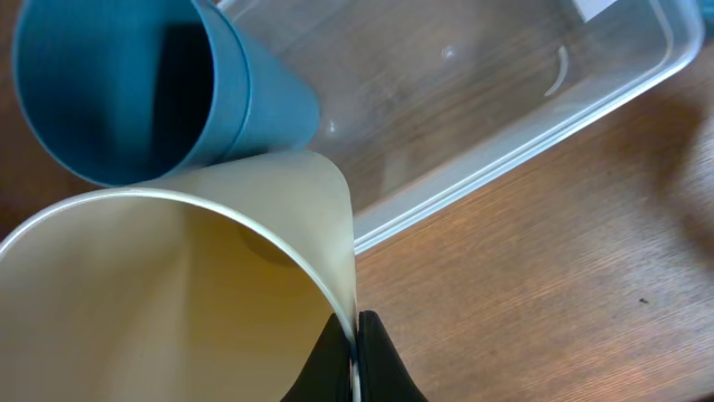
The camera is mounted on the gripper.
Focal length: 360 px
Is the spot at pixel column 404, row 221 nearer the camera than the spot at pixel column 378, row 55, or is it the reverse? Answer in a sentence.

The spot at pixel column 404, row 221 is closer to the camera.

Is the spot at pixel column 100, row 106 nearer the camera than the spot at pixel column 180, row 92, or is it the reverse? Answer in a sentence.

The spot at pixel column 100, row 106 is closer to the camera.

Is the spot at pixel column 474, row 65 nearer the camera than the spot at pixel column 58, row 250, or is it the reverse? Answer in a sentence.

The spot at pixel column 58, row 250 is closer to the camera.

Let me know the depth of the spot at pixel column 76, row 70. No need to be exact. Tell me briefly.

About 6 inches from the camera.

